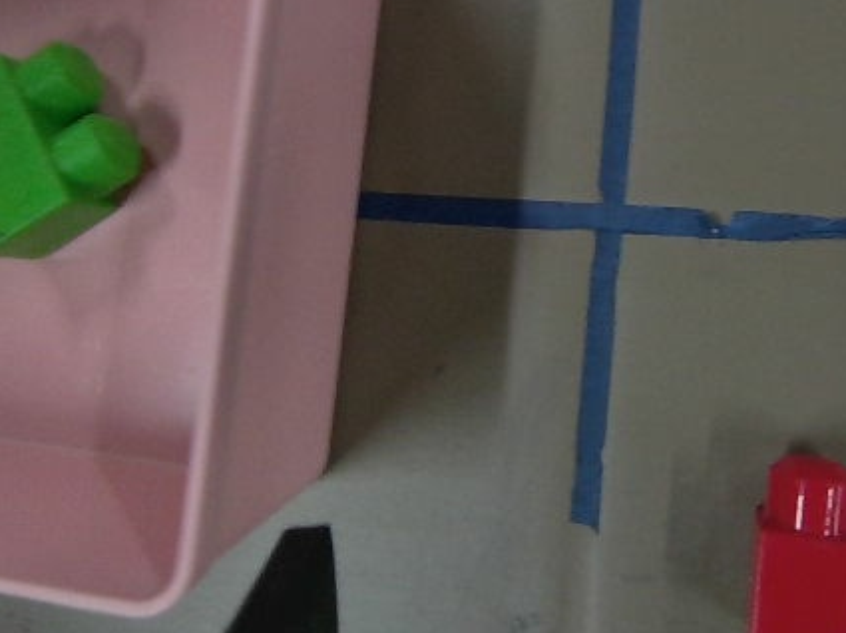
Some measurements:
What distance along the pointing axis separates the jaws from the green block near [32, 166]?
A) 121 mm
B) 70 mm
A
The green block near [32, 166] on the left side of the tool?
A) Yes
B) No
A
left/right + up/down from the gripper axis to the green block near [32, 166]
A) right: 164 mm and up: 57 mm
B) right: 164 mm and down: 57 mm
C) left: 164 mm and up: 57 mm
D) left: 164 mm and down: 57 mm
C
